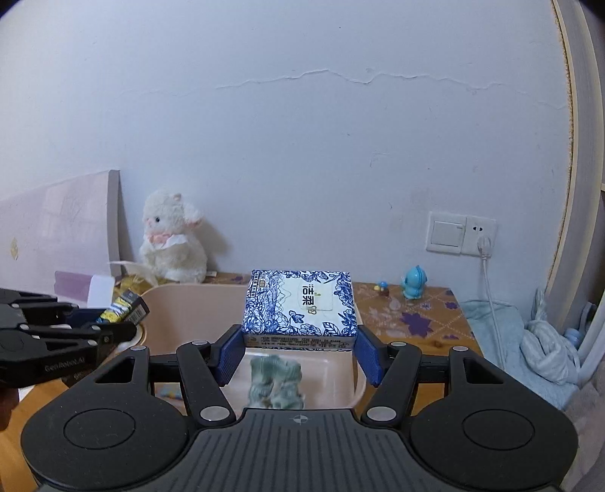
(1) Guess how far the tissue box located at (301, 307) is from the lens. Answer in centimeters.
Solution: 14.0 cm
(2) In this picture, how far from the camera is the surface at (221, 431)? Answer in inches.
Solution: 2.0 in
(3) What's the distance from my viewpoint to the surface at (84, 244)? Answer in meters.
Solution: 0.646 m
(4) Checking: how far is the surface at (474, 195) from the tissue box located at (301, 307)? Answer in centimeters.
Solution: 55.4 cm
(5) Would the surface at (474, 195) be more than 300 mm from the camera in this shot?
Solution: yes
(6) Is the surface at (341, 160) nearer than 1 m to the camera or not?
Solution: yes
